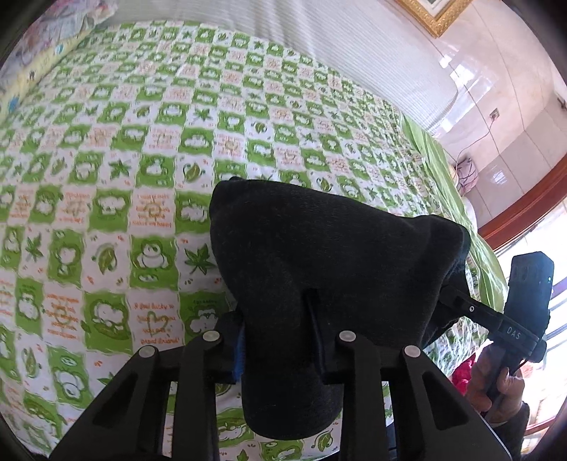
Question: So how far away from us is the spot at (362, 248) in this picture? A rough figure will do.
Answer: ~12 centimetres

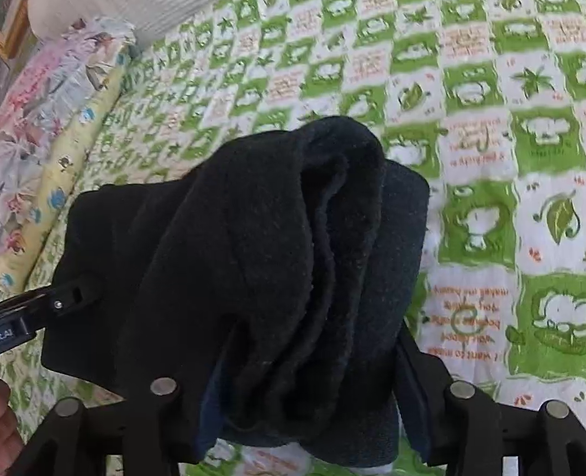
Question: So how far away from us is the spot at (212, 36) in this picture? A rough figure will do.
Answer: ~38 centimetres

